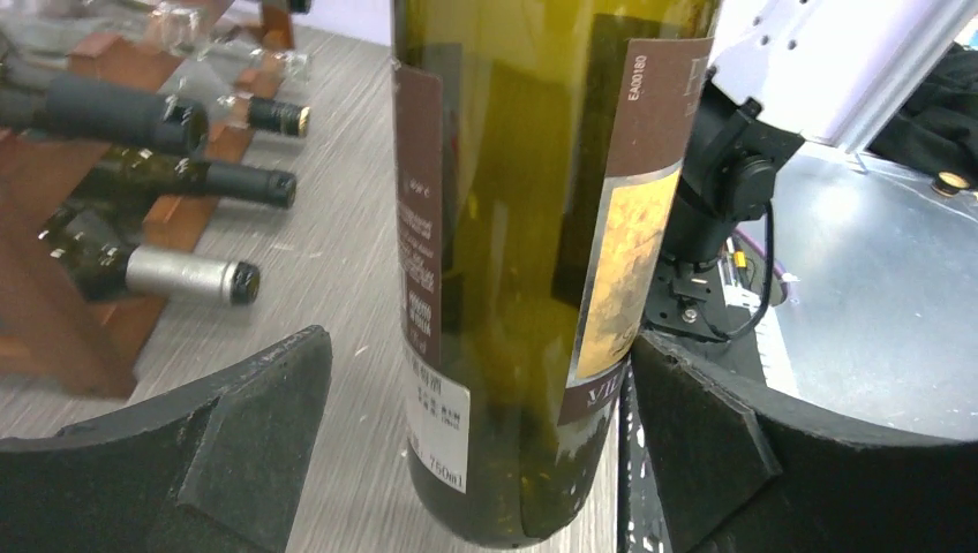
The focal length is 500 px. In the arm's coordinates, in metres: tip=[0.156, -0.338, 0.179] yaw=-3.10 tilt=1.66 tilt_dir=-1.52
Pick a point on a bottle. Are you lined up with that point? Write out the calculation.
Bottle: pixel (548, 86)
Going straight down, the gripper lands at: (480, 339)
Error right in the picture ≈ 0.003 m
Error up in the picture ≈ -0.005 m, after correcting for the viewing angle (in raw pixels, the point is above the landing spot)
Picture right, in the arm's axes = (cos(yaw), sin(yaw)) = (cos(-3.10), sin(-3.10)) = (-0.999, -0.042)
Picture up, in the arm's axes = (-sin(yaw), cos(yaw)) = (0.042, -0.999)
Move = error right × picture right + error up × picture up = 0.003 × (-0.999, -0.042) + (-0.005) × (0.042, -0.999) = (-0.003, 0.005) m
New position = tip + move = (0.156, -0.338) + (-0.003, 0.005) = (0.153, -0.333) m
Length of the move = √((-0.003)² + 0.005²) = 0.006 m
Lined up (within 0.02 m)? 0.006 < 0.02, so yes
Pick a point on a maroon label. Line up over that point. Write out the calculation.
Maroon label: pixel (415, 83)
Going straight down, the gripper lands at: (480, 339)
Error right in the picture ≈ -0.023 m
Error up in the picture ≈ 0.007 m
Picture right, in the arm's axes = (cos(yaw), sin(yaw)) = (cos(-3.10), sin(-3.10)) = (-0.999, -0.042)
Picture up, in the arm's axes = (-sin(yaw), cos(yaw)) = (0.042, -0.999)
Move = error right × picture right + error up × picture up = -0.023 × (-0.999, -0.042) + 0.007 × (0.042, -0.999) = (0.023, -0.006) m
New position = tip + move = (0.156, -0.338) + (0.023, -0.006) = (0.179, -0.344) m
Length of the move = √(0.023² + (-0.006)²) = 0.024 m
Lined up before moving (within 0.02 m)? 0.024 ≥ 0.02, so no
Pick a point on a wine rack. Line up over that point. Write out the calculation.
Wine rack: pixel (73, 340)
Going straight down, the gripper lands at: (480, 339)
Error right in the picture ≈ -0.190 m
Error up in the picture ≈ 0.058 m
Picture right, in the arm's axes = (cos(yaw), sin(yaw)) = (cos(-3.10), sin(-3.10)) = (-0.999, -0.042)
Picture up, in the arm's axes = (-sin(yaw), cos(yaw)) = (0.042, -0.999)
Move = error right × picture right + error up × picture up = -0.190 × (-0.999, -0.042) + 0.058 × (0.042, -0.999) = (0.192, -0.050) m
New position = tip + move = (0.156, -0.338) + (0.192, -0.050) = (0.348, -0.388) m
Length of the move = √(0.192² + (-0.050)²) = 0.198 m
Lined up before moving (within 0.02 m)? 0.198 ≥ 0.02, so no
